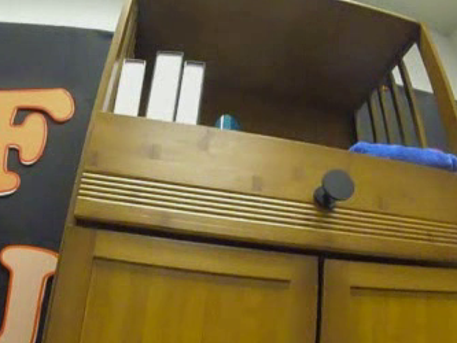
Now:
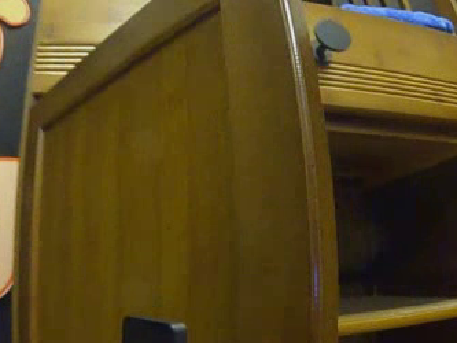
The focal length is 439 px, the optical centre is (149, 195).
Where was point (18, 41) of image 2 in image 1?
[60, 138]
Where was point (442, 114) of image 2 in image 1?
[432, 254]
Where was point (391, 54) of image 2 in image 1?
[393, 198]
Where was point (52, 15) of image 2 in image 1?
[97, 143]
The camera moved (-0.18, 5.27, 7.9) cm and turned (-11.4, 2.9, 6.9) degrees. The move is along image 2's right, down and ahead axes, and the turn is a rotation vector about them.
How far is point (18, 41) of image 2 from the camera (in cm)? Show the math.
In image 1: (60, 138)
Lens distortion: too large to triangulate
Depth by eye ≈ 86.6 cm
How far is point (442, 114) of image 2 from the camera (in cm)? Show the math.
In image 1: (432, 254)
Lens distortion: too large to triangulate
Depth by eye ≈ 42.1 cm
